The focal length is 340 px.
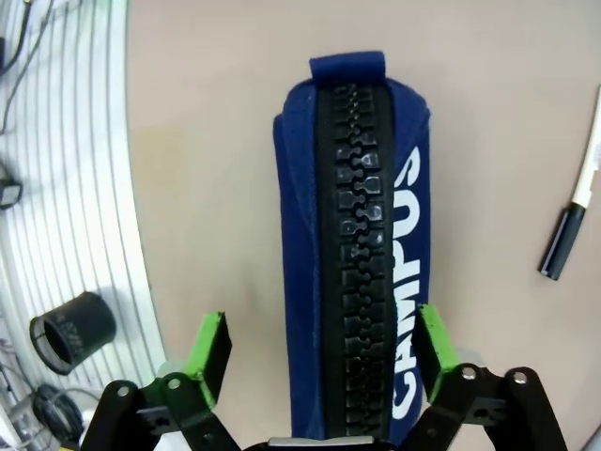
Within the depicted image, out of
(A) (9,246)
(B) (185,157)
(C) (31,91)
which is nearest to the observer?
(B) (185,157)

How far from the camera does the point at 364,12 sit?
171 mm

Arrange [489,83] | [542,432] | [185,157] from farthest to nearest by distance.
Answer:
[185,157]
[489,83]
[542,432]

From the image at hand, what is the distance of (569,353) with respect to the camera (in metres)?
0.184

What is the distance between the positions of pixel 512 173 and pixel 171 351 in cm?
26.0

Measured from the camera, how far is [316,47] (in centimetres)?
18.0

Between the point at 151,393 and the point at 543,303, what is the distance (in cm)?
22.6

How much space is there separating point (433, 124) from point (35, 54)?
0.557m

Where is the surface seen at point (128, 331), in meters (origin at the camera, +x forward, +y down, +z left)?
(0.403, 0.131, 0.230)

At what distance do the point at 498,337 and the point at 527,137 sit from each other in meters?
0.128

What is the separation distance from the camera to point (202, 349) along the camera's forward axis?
0.113 m

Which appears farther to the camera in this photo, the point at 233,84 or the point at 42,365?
the point at 42,365

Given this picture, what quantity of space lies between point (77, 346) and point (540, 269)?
46.3 centimetres

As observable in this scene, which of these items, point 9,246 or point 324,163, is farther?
point 9,246

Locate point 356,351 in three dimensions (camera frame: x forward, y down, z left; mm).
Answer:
(110, 40, -19)

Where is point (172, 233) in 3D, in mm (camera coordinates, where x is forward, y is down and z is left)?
(215, 1, 84)

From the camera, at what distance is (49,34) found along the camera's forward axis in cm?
34.8

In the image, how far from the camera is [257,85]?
18.9 centimetres

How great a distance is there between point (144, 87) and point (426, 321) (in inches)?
8.57

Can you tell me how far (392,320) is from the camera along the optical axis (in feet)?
0.368

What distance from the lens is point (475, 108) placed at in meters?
0.171

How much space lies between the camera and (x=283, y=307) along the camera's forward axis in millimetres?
211
